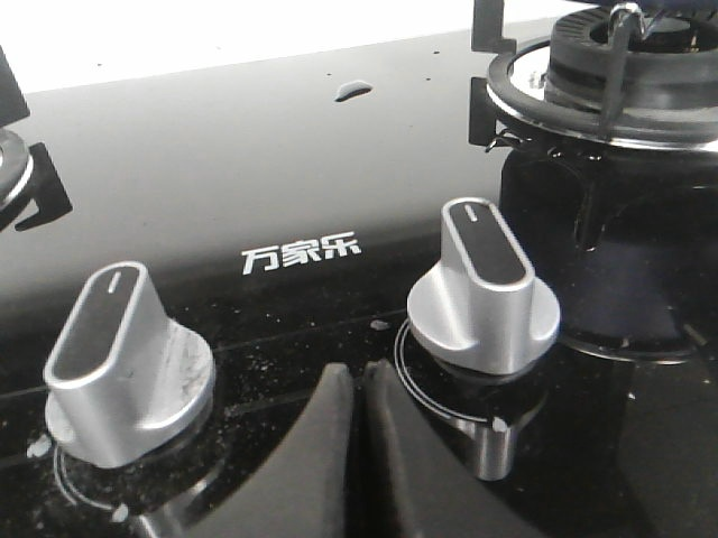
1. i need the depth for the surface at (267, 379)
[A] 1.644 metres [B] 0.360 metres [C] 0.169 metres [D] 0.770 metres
[C] 0.169 metres
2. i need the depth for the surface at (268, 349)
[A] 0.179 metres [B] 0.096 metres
[A] 0.179 metres
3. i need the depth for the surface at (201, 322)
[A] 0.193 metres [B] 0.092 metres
[A] 0.193 metres
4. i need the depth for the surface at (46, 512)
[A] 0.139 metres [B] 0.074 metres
[A] 0.139 metres
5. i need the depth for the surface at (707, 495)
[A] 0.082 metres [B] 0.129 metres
[B] 0.129 metres
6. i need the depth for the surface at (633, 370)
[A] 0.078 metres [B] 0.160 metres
[B] 0.160 metres
